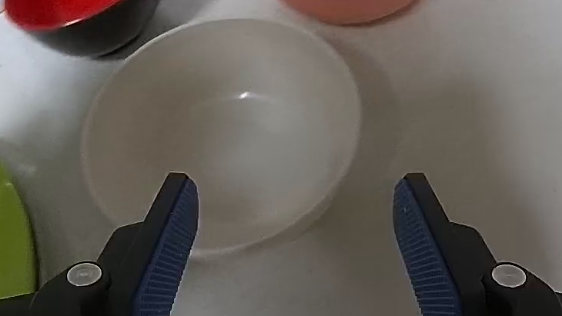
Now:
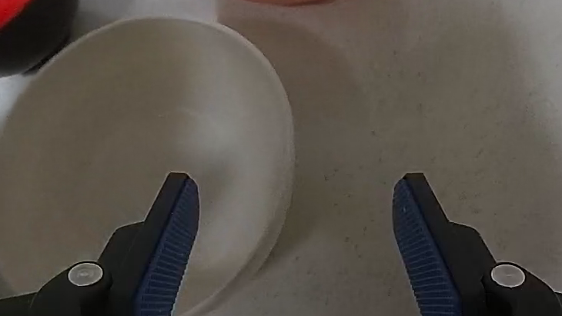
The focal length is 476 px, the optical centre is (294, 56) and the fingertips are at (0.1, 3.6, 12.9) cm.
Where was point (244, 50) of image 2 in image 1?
[325, 53]
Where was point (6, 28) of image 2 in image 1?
[94, 15]
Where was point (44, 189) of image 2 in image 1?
[127, 155]
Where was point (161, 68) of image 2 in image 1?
[245, 61]
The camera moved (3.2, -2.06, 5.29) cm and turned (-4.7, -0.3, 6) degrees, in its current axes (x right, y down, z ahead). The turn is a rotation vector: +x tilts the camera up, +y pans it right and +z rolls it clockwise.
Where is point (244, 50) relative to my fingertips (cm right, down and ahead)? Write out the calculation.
Match in image 1: (325, 53)
Lens distortion: small
With the camera's turn undone = (325, 53) rotated by (4.7, 0.3, -6) degrees = (325, 11)
Parallax in x = 325 - 244 = 81 px
Pixels from centre = 325 - 294 = 31 px
Depth = (focal length · move right - pixels from centre · move ahead) / parallax = (476 · 3.2 - 31 · 5.29) / 81 = (1523.2 - 163.99) / 81 = 1359.21 / 81 = 16.8 cm
Right of the camera = (x - centre x) · depth / focal length = (244 - 294) · 16.8 / 476 = -1.8 cm
Down from the camera = (y - centre y) · depth / focal length = (50 - 56) · 16.8 / 476 = -0.2 cm
Offset = (right, down, depth) - fingertips = (-1.8, -0.2, 16.8) - (0.1, 3.6, 12.9) = (-1.9, -3.8, 3.9) cm
Between the fingers? no
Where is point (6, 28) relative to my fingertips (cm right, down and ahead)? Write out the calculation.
Match in image 1: (94, 15)
Lens distortion: too large to triangulate
Depth ≈ 20.1 cm
Right of the camera ≈ -14.1 cm
Down from the camera ≈ -1.4 cm
Offset = (right, down, depth) - fingertips = (-14.1, -1.4, 20.1) - (0.1, 3.6, 12.9) = (-14.2, -5.0, 7.2) cm
Between the fingers? no
